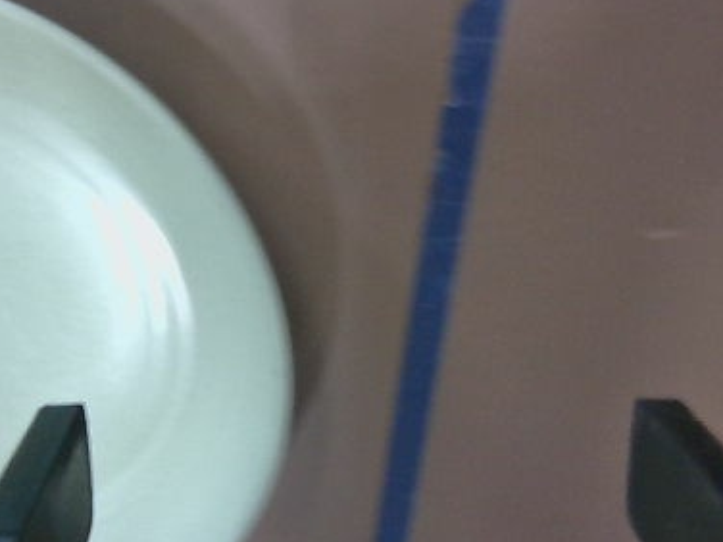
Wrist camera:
Report the depth value at the spot at pixel (293, 306). In centimeters, please. Format: JSON
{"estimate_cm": 23.0}

How far from the camera would you say the spot at pixel (658, 204) is in centimeters? Format: JSON
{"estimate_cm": 21.1}

Give me the depth of the spot at pixel (497, 185). In centimeters, please. Format: JSON
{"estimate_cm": 21.2}

Next, the distance between the spot at pixel (289, 529) and the spot at pixel (293, 306). In centimeters, please. Format: JSON
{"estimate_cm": 7.3}

Depth reading at the spot at pixel (41, 177) in centimeters? Format: JSON
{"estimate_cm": 21.2}

Say how far the spot at pixel (658, 204) is from the spot at pixel (350, 423). In centimeters, please. Format: JSON
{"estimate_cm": 9.7}

How far is the spot at pixel (289, 529) from where the picture was taken in centimeters? Format: JSON
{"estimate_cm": 26.4}

